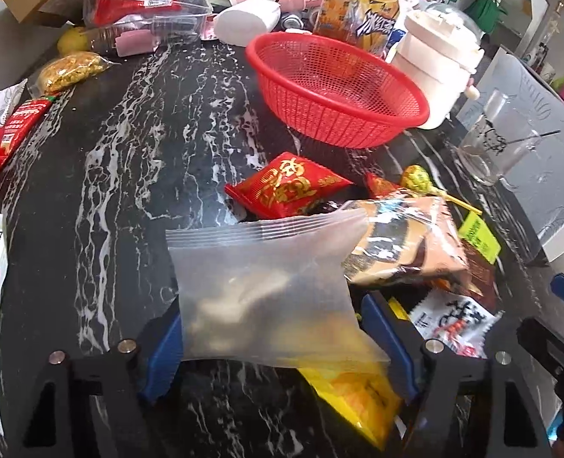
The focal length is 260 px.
[request] How far apart, point to point, are the spot at (476, 322) and the spot at (164, 260)? (in millimetres)
[reply] Roughly 187 millimeters.
[request] How far from the spot at (238, 109) is the spot at (268, 133)? (in millimetres)
[reply] Roughly 43 millimeters.
[request] Estimate the camera's range to the spot at (172, 120). (in millimetres)
[reply] Roughly 199 millimeters.
[request] Can you estimate how far the spot at (172, 120) is from the spot at (274, 197)? (in millimetres)
[reply] Roughly 131 millimeters.
[request] In terms of distance to the camera, which is greater: the spot at (274, 197) or the spot at (268, 133)?
[reply] The spot at (268, 133).
[request] depth of the spot at (238, 109)
(in millimetres)
[reply] Roughly 224 millimeters.
[request] Depth estimate for the spot at (164, 260), please. (in millimetres)
[reply] Roughly 137 millimeters.
[request] Estimate how far from the lens the spot at (261, 84) is. (in millimetres)
[reply] Roughly 194 millimeters.
